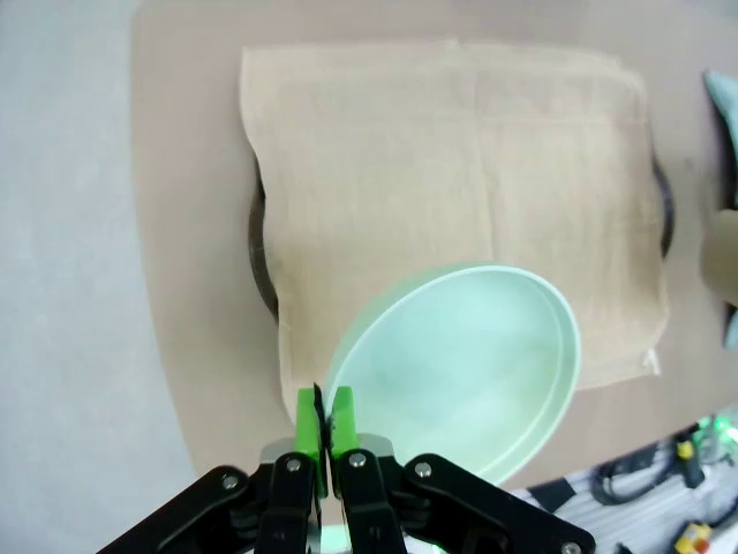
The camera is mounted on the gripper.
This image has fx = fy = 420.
Between the spot at pixel <564, 483> and the mat at <461, 162>, the more distant from the lens is the spot at pixel <564, 483>.
Relative to the camera, the spot at pixel <660, 469> sits at a depth of 0.616 m.
Looking through the camera, the spot at pixel <630, 236> is about 0.381 m away.
The estimated depth of the spot at pixel <201, 308> from the camera is 0.365 m.
